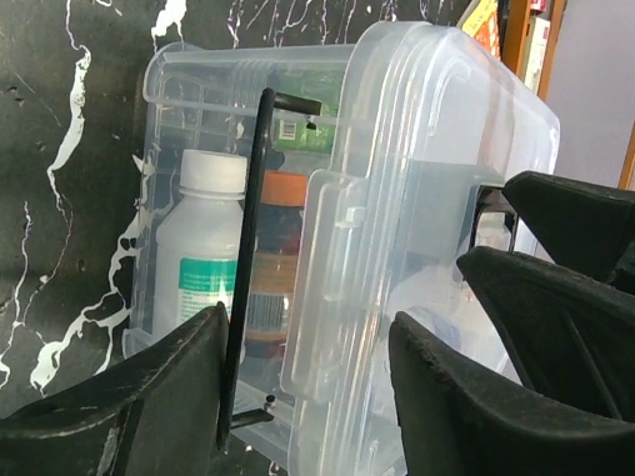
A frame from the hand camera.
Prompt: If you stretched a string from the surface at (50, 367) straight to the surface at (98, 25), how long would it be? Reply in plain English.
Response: The distance is about 14.1 centimetres.

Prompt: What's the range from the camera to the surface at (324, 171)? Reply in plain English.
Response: The surface at (324, 171) sits about 14.3 centimetres away.

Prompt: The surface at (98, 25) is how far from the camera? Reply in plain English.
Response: 19.0 centimetres.

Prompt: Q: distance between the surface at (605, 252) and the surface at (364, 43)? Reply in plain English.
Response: I get 14.1 centimetres.

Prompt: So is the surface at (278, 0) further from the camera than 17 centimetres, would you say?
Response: yes

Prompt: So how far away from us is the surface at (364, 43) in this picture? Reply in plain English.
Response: I'd say 14.0 centimetres.

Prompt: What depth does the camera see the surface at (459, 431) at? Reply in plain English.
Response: Looks like 7.3 centimetres.

